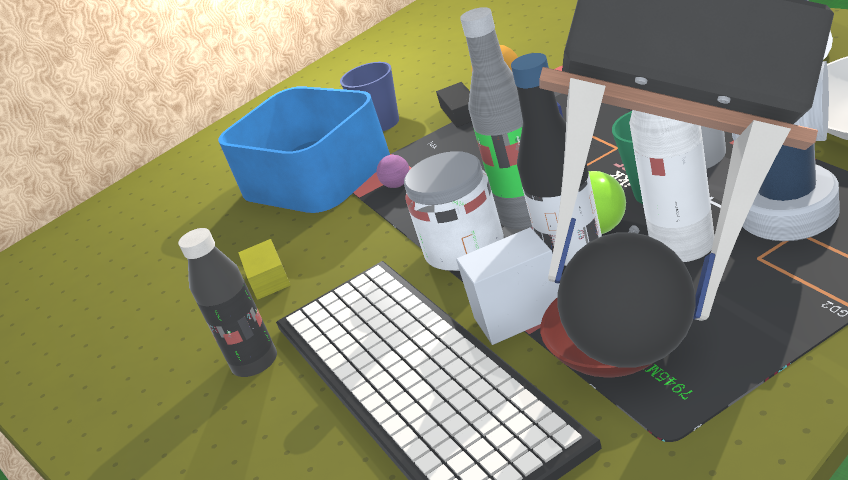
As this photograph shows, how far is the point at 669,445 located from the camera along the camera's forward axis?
72.2 centimetres

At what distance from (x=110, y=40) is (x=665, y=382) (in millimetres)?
934

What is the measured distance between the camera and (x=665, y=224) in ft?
2.862

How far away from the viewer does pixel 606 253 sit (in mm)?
384

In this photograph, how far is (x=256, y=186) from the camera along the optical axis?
46.96 inches

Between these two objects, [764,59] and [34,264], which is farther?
[34,264]

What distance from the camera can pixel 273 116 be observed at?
1271 mm

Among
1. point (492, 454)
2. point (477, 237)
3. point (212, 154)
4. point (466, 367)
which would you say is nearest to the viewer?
point (492, 454)

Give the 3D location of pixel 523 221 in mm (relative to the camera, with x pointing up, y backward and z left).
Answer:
(19, -1002, -104)

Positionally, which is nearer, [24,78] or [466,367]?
[466,367]

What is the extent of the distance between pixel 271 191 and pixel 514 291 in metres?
0.441

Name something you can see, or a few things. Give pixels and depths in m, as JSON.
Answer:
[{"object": "block", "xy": [509, 284], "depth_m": 0.841}, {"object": "cup", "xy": [377, 89], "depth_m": 1.252}]

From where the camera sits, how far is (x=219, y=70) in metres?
1.460

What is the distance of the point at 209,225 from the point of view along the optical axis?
1.206m

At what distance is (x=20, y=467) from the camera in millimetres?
1405

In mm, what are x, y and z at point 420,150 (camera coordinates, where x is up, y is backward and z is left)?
(114, -1213, 4)

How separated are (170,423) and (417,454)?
27.5cm

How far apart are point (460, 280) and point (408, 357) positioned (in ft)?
0.436
